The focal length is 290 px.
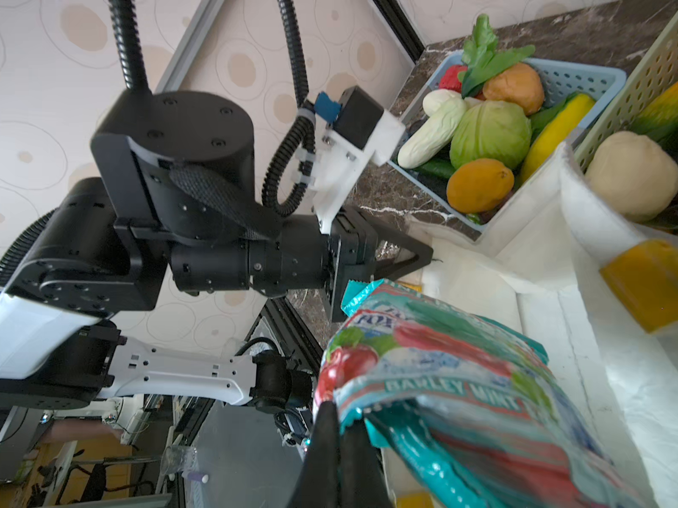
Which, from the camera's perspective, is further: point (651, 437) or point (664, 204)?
point (664, 204)

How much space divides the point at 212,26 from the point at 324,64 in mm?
244

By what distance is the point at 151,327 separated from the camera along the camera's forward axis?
684mm

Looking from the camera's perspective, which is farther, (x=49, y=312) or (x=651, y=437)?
(x=49, y=312)

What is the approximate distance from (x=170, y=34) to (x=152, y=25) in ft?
0.09

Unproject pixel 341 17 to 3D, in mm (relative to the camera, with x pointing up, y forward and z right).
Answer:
(511, 651, 5)

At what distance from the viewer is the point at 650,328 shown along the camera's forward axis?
154 millimetres

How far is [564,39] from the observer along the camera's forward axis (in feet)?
1.49

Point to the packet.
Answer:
[440,373]

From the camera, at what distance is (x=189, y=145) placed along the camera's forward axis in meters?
0.12

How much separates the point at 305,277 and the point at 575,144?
331 mm

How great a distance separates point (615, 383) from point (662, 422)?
0.02 meters

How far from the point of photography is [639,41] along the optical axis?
37.6 cm

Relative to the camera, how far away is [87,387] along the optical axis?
319 mm

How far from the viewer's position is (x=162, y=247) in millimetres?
181

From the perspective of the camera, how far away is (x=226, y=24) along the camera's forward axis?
54.9 cm

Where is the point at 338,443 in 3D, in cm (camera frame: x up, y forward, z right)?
(-4.2, 6.8, 0.0)

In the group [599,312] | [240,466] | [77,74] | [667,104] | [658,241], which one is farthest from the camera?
[240,466]
